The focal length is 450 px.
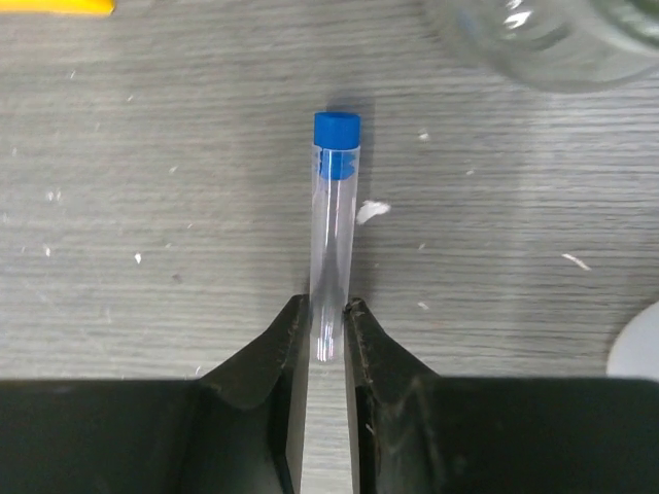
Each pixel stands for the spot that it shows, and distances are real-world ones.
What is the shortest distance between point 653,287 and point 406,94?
98 mm

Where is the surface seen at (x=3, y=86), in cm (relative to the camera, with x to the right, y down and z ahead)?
(-10.0, -4.9, 13.8)

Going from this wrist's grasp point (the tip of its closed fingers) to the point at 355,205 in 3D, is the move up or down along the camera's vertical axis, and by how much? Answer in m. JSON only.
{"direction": "up", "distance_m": 0.033}

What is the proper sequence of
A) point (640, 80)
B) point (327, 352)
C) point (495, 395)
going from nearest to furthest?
point (495, 395)
point (640, 80)
point (327, 352)

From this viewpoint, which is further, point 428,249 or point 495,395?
point 428,249

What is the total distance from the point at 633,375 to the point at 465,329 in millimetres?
55

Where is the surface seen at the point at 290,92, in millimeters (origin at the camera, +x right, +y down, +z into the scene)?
(-11, -44, 127)

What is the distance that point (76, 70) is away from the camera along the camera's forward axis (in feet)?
0.435

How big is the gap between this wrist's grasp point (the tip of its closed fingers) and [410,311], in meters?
0.029

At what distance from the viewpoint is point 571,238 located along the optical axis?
0.133m

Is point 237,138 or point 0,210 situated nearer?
point 237,138

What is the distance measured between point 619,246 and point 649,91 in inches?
1.75

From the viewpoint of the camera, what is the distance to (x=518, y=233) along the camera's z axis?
0.135 metres

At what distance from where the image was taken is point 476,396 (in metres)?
0.033

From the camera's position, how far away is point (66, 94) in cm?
13.6

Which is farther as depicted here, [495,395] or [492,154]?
[492,154]

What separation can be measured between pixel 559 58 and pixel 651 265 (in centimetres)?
6.9

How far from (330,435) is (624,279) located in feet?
0.399

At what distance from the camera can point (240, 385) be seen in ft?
0.248

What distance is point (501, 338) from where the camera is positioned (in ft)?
0.494

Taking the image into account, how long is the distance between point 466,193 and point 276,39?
0.228 feet

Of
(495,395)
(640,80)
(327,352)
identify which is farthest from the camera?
(327,352)

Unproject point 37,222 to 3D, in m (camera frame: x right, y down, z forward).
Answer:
(-0.102, -0.008, 0.156)

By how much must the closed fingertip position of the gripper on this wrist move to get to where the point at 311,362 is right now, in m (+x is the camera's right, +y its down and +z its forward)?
(-0.005, 0.023, 0.017)

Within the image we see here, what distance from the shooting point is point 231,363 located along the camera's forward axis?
8.9cm

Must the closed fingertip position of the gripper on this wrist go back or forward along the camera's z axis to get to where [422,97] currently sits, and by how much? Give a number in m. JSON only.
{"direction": "back", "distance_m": 0.026}

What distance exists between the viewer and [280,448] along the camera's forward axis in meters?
0.066
